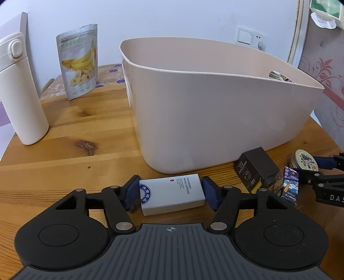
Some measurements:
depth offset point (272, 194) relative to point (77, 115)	-174 mm
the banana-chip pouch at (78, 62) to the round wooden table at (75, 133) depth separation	44 mm
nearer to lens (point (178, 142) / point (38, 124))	Point (178, 142)
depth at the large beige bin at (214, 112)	113 mm
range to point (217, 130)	129 mm
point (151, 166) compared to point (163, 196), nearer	Point (163, 196)
